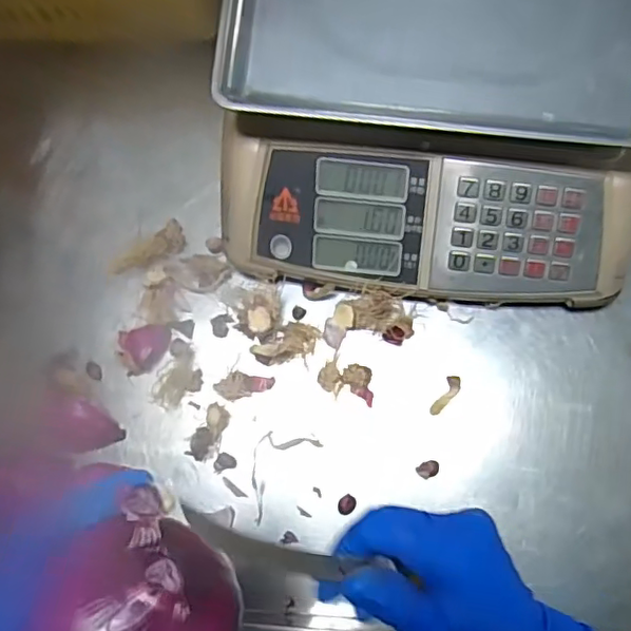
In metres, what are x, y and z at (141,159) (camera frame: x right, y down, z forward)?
(-0.150, -0.136, 0.593)

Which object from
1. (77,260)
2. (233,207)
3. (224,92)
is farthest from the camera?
(77,260)

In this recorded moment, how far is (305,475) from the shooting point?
49.9cm

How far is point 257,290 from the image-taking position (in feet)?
1.742

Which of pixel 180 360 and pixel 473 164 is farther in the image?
pixel 180 360

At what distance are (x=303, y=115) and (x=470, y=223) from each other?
153 millimetres

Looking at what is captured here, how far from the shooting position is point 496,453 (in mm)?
488

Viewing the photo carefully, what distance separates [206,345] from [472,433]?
0.788ft

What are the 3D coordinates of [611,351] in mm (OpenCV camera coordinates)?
(260, 32, 492)

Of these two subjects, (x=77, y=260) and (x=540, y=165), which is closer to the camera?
(x=540, y=165)

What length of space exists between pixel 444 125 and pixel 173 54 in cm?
27.8

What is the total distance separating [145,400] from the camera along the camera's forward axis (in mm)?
528

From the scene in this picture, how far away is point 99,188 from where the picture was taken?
0.595 m

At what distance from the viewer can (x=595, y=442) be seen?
47.6 centimetres

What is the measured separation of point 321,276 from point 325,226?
0.042m

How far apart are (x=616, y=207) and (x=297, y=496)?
35.2cm

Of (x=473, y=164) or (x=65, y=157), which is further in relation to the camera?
(x=65, y=157)

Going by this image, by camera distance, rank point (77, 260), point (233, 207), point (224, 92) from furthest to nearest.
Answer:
point (77, 260), point (233, 207), point (224, 92)

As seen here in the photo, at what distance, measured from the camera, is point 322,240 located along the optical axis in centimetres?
51.4

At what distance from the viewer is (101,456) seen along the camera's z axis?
0.515m

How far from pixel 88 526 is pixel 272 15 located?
39.2 cm

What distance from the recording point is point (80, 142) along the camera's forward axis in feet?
1.995

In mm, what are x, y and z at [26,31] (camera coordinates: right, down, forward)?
(-246, -245, 605)
